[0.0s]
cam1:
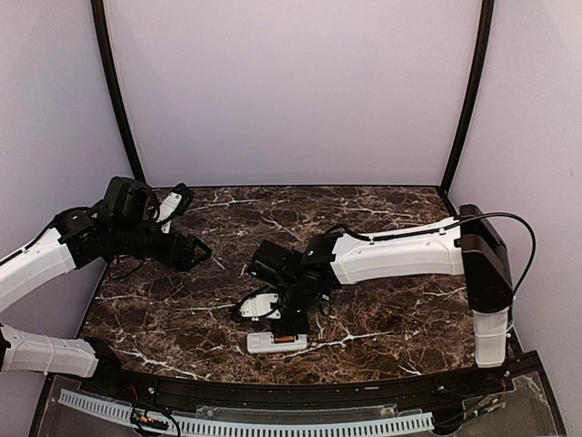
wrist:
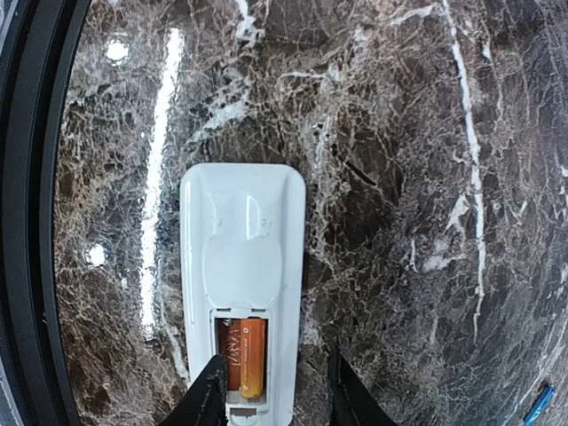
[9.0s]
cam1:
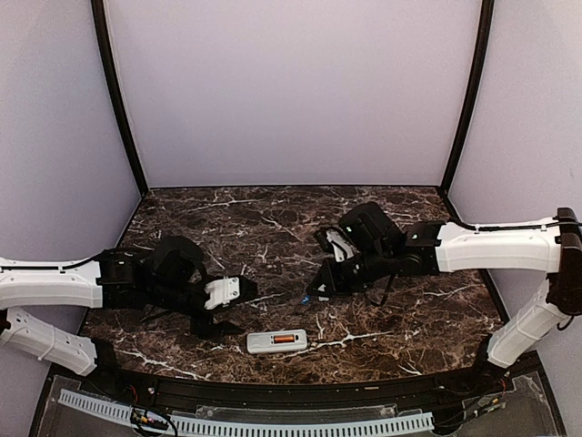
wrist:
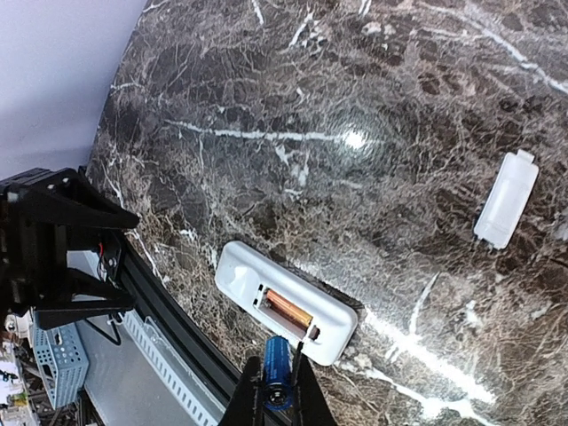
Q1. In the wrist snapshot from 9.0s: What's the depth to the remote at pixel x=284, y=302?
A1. 22.2 cm

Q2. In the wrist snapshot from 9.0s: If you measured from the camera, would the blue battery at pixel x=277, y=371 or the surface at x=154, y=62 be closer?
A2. The blue battery at pixel x=277, y=371

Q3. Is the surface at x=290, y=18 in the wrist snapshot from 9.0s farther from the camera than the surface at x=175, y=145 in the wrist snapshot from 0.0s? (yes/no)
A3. Yes

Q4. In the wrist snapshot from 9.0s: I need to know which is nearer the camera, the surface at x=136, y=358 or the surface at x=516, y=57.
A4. The surface at x=516, y=57

